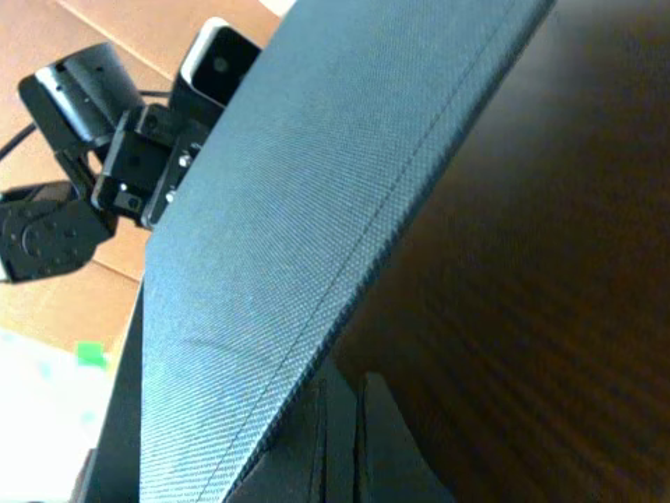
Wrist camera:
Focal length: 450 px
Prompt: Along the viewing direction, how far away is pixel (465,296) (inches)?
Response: 8

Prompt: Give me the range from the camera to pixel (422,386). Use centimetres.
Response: 19

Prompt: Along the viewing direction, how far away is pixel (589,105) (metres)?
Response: 0.18

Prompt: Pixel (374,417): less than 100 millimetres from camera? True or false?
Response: true

